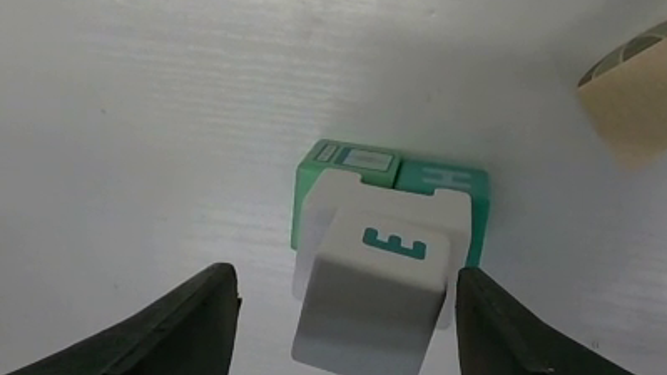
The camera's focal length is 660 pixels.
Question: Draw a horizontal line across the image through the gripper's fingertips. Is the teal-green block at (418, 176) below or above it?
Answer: above

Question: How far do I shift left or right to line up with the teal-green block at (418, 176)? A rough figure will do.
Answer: 2 centimetres to the right

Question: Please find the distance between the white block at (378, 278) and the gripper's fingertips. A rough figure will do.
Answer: 1 centimetre

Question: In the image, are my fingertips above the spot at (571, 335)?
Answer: yes

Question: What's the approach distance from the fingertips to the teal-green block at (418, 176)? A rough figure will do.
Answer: 6 centimetres

